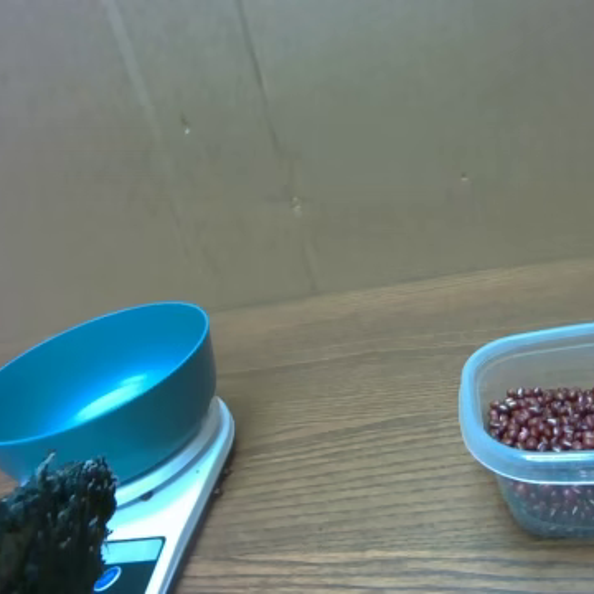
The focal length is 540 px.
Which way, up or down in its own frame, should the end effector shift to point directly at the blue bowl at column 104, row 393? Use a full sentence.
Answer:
In the tool frame, pointing straight at the blue bowl at column 104, row 393 requires the gripper to move down.
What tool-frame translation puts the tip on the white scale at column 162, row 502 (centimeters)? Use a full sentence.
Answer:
To bring the fingertips to the white scale, the gripper must move 14.1 cm left, 19.6 cm down and 18.7 cm forward.
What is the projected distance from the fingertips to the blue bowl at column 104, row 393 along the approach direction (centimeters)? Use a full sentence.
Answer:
The remaining forward travel before the fingers are even with the blue bowl is 29.4 cm.
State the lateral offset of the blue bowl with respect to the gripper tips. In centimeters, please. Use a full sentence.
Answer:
The side-to-side move that centers the gripper on the blue bowl is 22.7 cm left.
